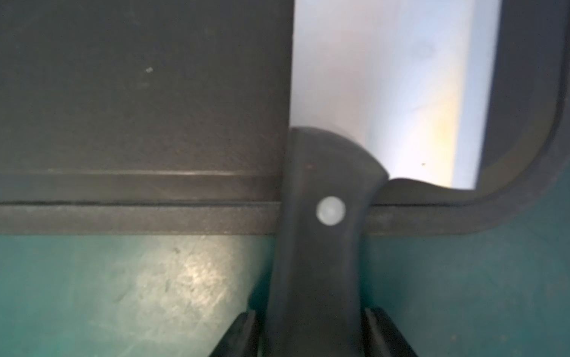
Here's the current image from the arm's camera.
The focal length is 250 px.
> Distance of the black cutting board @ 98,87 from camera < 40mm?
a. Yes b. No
b
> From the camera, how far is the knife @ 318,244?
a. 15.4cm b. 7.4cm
b
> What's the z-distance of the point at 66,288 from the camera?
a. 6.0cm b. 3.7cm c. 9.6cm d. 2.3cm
c
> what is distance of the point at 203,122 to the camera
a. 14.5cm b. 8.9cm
b
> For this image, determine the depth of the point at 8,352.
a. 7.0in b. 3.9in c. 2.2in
b
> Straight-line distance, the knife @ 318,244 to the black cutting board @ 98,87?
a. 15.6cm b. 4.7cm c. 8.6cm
c
